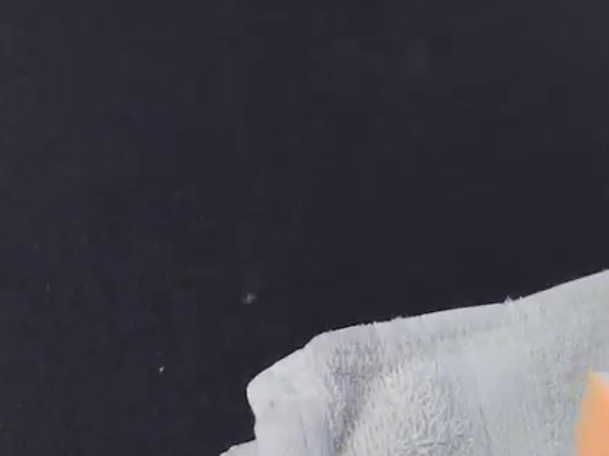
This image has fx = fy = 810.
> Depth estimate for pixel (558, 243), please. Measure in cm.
Roughly 27.7cm from the viewpoint.
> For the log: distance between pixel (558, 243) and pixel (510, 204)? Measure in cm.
Approximately 2.3cm.
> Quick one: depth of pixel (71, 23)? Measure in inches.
Close to 11.6in.
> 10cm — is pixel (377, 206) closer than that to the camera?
nope
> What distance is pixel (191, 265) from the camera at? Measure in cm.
It's 25.5cm away.
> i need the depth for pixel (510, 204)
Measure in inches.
Close to 11.1in.
